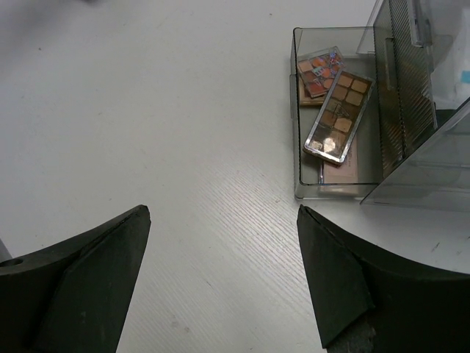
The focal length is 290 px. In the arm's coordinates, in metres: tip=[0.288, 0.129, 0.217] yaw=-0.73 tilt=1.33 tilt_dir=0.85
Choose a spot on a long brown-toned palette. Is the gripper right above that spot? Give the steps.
Long brown-toned palette: at (328, 141)
Spot straight below the gripper: (239, 270)
Gap right in the picture ≈ 0.112 m
Gap up in the picture ≈ 0.148 m
Picture right, in the arm's axes = (cos(yaw), sin(yaw)) = (cos(-0.73), sin(-0.73)) = (0.745, -0.667)
Picture up, in the arm's axes = (-sin(yaw), cos(yaw)) = (0.667, 0.745)
Move = gap right * picture right + gap up * picture up = 0.112 * (0.745, -0.667) + 0.148 * (0.667, 0.745) = (0.182, 0.036) m
Target = tip + move = (0.288, 0.129) + (0.182, 0.036) = (0.470, 0.165) m
Length of the move = sqrt(0.182^2 + 0.036^2) = 0.186 m
Lined up (within 0.02 m)? 0.186 >= 0.02, so no
